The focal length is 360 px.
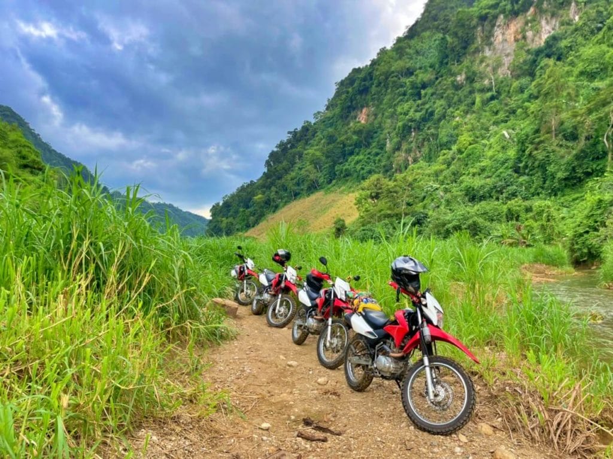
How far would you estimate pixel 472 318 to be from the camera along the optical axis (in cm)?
372

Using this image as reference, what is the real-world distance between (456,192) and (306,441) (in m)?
34.4

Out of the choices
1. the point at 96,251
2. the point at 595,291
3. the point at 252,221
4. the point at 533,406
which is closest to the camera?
the point at 533,406

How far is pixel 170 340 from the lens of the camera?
3.21 meters

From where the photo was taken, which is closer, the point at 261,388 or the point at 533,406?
the point at 533,406

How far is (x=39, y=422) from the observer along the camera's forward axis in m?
1.51

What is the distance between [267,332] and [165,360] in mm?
2362

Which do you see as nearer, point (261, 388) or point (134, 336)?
point (134, 336)

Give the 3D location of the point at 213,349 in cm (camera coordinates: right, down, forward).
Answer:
(-97, 125, 372)

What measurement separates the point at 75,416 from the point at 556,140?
3623 cm

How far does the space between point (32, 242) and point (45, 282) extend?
1.53 ft

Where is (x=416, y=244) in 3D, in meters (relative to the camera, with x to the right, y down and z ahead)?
(1.55, 0.21, 5.00)

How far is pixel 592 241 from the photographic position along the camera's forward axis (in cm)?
1280

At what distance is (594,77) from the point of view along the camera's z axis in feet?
122

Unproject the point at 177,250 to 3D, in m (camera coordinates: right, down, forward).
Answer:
(-1.29, 0.21, 3.56)

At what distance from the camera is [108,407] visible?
179 cm

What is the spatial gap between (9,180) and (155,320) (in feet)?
5.31

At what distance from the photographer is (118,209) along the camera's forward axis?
3.23 meters

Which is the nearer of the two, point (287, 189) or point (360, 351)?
point (360, 351)

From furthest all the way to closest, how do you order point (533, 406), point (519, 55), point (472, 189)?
1. point (519, 55)
2. point (472, 189)
3. point (533, 406)

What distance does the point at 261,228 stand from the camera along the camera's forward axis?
2415 inches

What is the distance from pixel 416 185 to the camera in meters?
39.4

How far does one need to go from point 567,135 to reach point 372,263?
3293 cm
